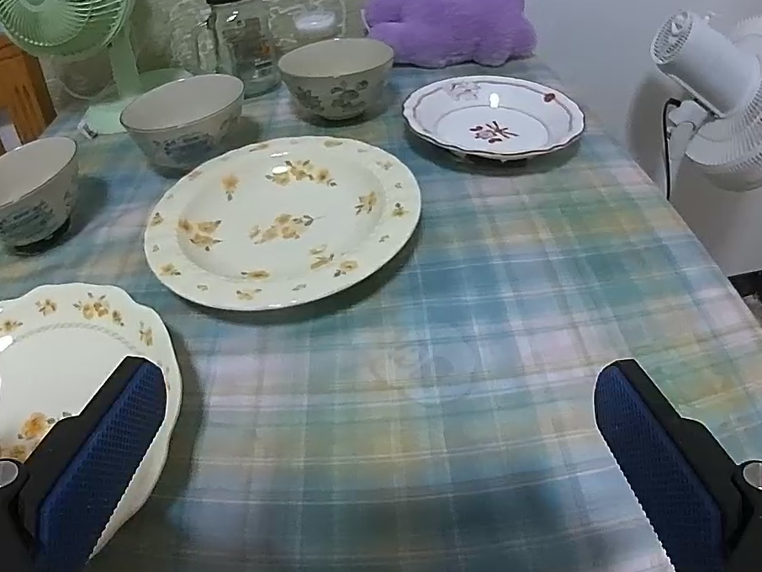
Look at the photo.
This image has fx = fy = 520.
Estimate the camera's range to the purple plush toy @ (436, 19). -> 62.8 centimetres.
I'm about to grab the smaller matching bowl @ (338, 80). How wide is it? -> 10.1 centimetres.
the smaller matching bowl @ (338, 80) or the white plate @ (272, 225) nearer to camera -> The white plate.
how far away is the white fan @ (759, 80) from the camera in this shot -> 56.5 centimetres.
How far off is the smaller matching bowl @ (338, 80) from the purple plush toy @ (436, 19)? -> 22.5 centimetres.
